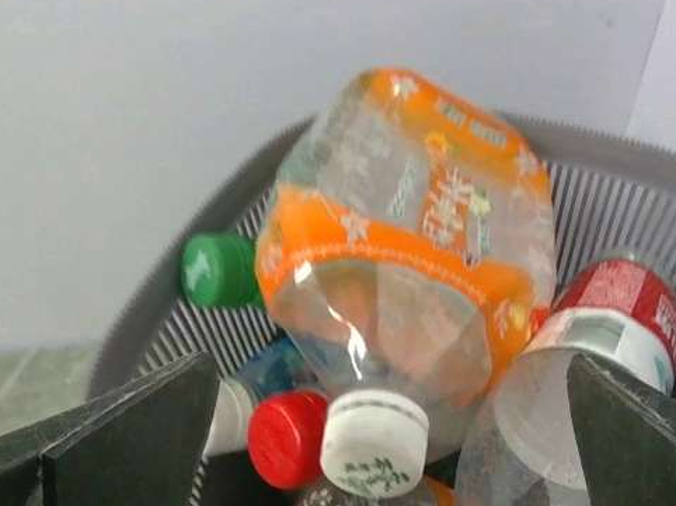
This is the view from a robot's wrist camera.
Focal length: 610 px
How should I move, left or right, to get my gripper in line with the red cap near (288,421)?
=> left
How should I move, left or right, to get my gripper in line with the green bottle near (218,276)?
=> left
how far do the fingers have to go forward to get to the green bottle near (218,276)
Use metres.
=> roughly 0.077 m
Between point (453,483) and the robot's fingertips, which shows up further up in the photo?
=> the robot's fingertips
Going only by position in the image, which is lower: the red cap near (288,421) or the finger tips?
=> the red cap near (288,421)
